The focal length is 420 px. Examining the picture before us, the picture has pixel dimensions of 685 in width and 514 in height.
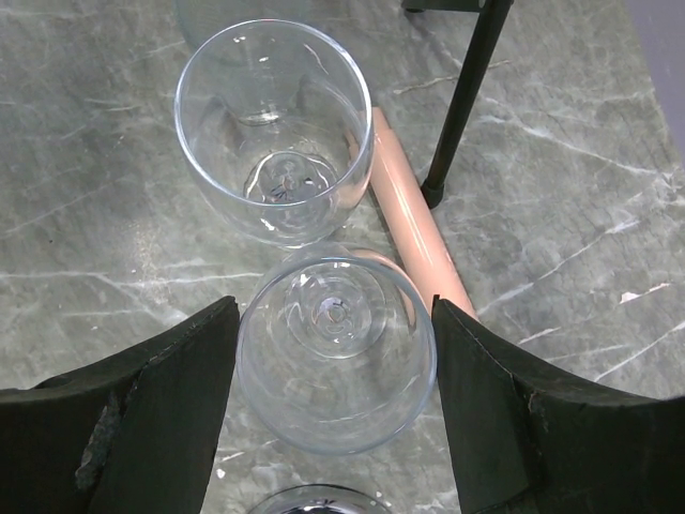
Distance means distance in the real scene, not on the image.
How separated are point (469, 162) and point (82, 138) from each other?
11.82 inches

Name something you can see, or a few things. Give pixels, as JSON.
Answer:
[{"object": "wine glass", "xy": [335, 348]}]

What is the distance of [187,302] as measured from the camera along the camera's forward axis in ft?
1.036

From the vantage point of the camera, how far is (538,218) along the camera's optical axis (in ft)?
1.138

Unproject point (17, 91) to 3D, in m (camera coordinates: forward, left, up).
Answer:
(0.311, 0.248, 0.122)

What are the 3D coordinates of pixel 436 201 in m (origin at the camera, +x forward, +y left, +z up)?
(0.324, -0.066, 0.041)

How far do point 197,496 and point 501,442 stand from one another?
0.078 meters

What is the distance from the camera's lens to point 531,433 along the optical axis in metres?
0.063

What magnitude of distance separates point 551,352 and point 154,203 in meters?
0.336

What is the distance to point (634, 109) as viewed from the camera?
360 mm

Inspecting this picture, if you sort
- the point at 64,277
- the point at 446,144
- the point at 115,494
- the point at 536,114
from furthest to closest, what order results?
the point at 536,114 → the point at 64,277 → the point at 446,144 → the point at 115,494

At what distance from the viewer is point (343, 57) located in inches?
5.44

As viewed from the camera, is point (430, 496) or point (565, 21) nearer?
point (430, 496)

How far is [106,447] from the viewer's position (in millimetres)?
67

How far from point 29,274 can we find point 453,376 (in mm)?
327

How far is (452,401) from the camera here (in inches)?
4.48

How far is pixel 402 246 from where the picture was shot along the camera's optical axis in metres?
0.311

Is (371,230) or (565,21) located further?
(565,21)
